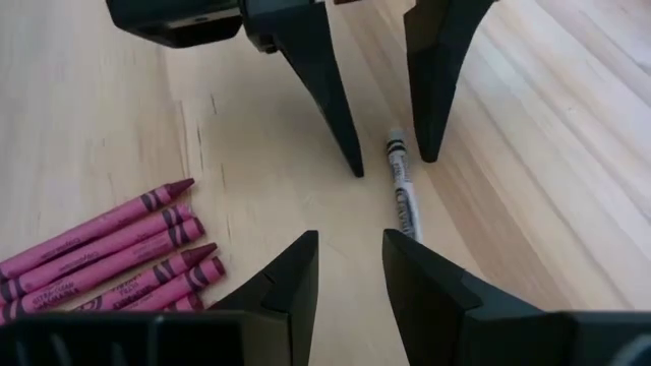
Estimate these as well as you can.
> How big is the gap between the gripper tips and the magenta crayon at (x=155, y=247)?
80 millimeters.
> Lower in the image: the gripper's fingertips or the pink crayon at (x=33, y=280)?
The pink crayon at (x=33, y=280).
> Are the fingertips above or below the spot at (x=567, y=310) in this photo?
Above.
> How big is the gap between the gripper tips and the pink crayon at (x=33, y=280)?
121 millimeters.
